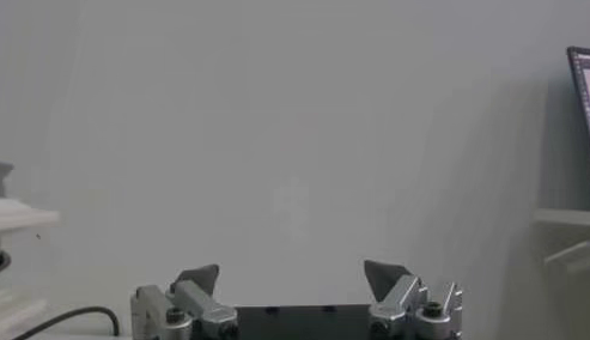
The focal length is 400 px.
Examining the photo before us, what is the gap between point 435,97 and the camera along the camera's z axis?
1.932 ft

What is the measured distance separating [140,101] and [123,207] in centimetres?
14.4

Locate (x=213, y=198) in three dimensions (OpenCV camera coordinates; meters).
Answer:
(-0.110, 0.038, 0.529)

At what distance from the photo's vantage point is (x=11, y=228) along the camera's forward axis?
7.99 inches

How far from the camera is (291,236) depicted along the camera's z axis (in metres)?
0.538

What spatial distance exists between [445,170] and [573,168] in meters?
0.211

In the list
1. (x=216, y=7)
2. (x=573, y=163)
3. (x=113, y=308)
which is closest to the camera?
(x=113, y=308)

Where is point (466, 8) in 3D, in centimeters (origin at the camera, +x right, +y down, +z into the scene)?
(25.7, -24.2, 60.9)

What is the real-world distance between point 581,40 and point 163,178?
0.672 meters

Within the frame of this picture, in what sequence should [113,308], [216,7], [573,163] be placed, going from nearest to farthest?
[113,308], [216,7], [573,163]

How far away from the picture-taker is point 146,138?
0.524m

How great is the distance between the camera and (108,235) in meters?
0.506

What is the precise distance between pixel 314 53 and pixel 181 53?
185 millimetres

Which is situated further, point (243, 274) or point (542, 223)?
point (542, 223)

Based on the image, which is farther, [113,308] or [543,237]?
[543,237]

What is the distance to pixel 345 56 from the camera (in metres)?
0.574

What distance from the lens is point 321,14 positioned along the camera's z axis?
574mm

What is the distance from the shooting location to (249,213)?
53.3cm

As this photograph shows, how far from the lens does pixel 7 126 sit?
50.1cm

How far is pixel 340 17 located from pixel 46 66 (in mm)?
410

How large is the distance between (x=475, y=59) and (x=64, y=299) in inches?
26.39

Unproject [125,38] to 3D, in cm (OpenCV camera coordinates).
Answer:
(-23.1, -17.8, 53.4)
